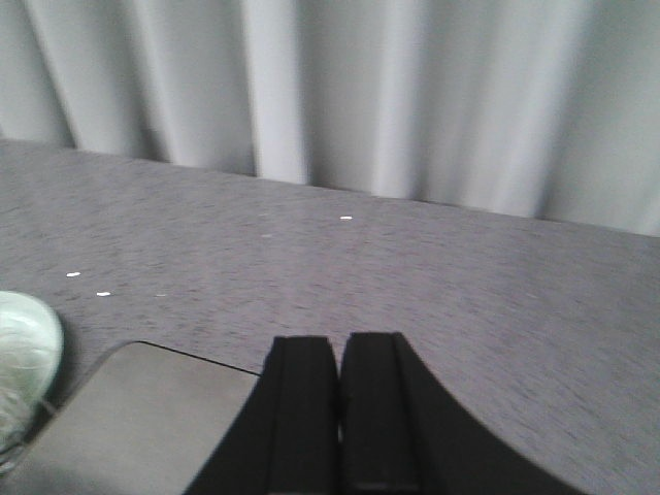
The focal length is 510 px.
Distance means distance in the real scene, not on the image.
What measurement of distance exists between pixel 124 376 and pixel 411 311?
0.775 feet

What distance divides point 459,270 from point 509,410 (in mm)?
148

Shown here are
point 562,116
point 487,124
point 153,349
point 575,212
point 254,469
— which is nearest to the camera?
point 254,469

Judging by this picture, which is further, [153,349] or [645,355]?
[645,355]

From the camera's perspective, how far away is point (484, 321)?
1.431 feet

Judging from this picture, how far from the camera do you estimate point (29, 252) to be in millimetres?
521

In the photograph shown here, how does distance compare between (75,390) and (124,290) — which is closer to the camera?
(75,390)

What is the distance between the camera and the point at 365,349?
0.102 meters

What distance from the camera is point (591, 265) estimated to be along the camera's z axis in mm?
486

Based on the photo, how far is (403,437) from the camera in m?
0.079

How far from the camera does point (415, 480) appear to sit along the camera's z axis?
0.071 metres

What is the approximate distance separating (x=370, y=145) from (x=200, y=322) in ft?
0.875

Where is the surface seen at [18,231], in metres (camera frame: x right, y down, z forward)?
(-0.330, -0.004, 0.547)

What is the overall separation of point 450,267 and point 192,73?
1.150 ft

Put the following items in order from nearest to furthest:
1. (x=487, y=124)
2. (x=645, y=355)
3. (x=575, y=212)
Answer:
(x=645, y=355) → (x=487, y=124) → (x=575, y=212)

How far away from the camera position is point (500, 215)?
1.807ft

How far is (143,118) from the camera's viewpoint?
661 mm

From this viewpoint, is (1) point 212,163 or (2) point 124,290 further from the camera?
(1) point 212,163

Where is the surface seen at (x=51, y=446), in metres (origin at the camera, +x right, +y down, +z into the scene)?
(-0.172, 0.131, 0.319)

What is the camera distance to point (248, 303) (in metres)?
0.458

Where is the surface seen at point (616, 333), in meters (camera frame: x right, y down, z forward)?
(0.239, 0.081, 0.423)

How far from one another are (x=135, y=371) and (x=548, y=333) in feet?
1.067

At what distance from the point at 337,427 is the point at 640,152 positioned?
0.517 metres
